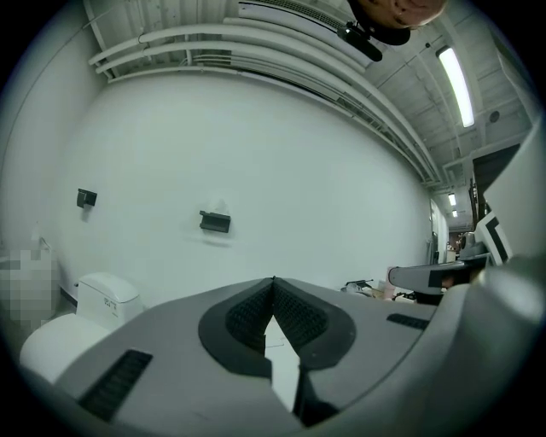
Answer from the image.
The spot at (381, 162) sits 1.338 m from the camera.
Seen from the camera, the spot at (378, 263) lies at a depth of 1.097 m.
The z-distance from the camera to the spot at (159, 228) is 0.648 m.
Seen from the camera, the spot at (353, 204) lies at a depth of 1.066 m.
The camera is separated from the spot at (159, 256) by 0.627 m.
Looking through the camera, the spot at (361, 237) is about 1.050 m away.
